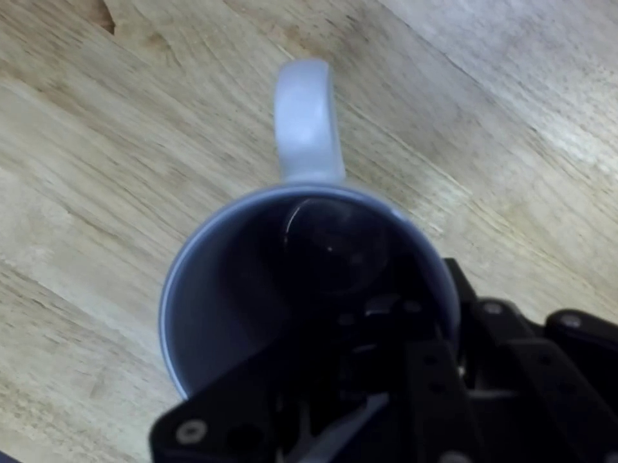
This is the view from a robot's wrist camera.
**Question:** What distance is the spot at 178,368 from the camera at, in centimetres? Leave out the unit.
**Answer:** 13.0

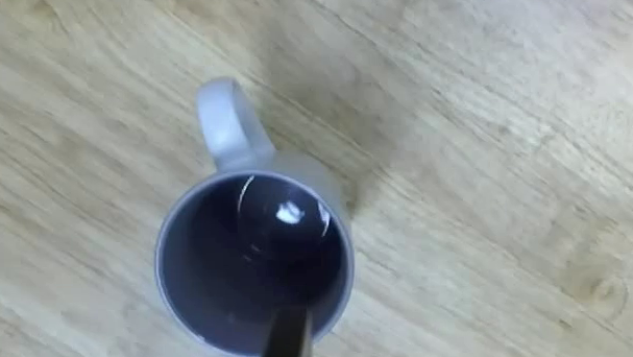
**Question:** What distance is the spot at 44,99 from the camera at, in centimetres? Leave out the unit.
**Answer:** 45.1

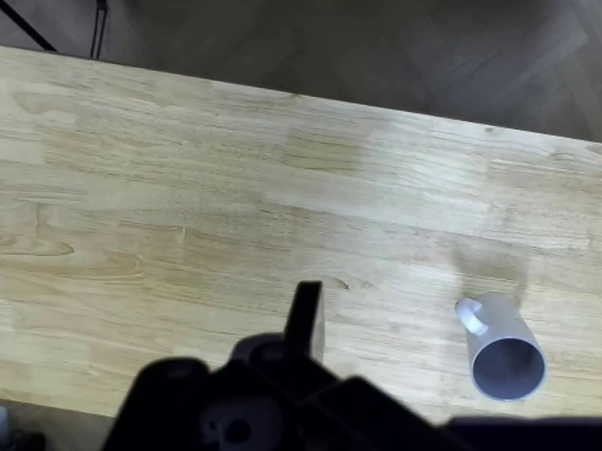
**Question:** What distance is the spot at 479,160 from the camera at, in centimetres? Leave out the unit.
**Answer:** 62.3

